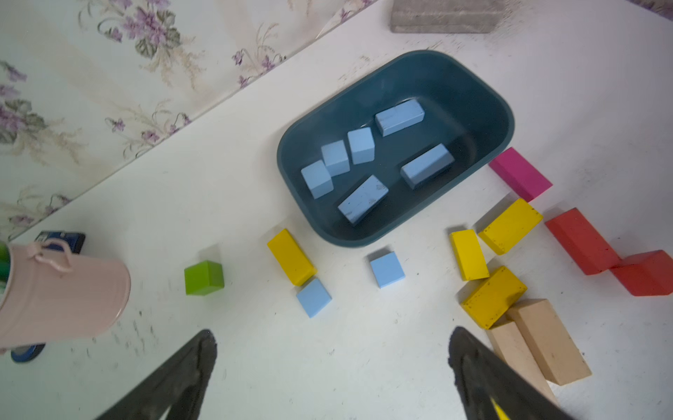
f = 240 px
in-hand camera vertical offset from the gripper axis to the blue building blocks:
1.6 centimetres up.
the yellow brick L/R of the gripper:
Left.
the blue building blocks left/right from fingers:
3.6 centimetres right.
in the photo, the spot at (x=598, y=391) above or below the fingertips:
Below.
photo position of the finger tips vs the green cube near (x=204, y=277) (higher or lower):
Lower.
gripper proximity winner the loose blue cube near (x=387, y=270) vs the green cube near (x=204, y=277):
The loose blue cube.
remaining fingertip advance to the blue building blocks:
23.9 centimetres.
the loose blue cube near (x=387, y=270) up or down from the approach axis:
Down.
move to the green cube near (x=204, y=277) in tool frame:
14.8 centimetres left; 10.3 centimetres down; 14.6 centimetres forward.
